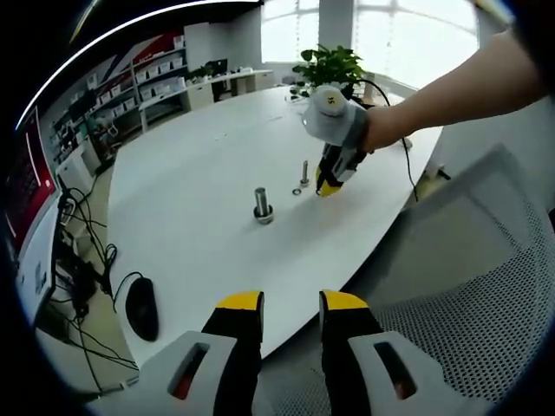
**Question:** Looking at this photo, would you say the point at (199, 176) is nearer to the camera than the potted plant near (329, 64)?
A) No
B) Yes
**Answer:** B

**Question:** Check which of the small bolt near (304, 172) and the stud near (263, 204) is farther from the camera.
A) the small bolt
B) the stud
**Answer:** A

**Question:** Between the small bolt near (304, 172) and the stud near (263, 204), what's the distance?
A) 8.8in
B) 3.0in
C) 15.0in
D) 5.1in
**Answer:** D

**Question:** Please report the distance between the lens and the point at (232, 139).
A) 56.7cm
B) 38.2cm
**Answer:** A

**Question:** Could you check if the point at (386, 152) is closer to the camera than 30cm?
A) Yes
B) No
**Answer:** B

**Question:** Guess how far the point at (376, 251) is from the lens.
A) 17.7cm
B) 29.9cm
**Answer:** B

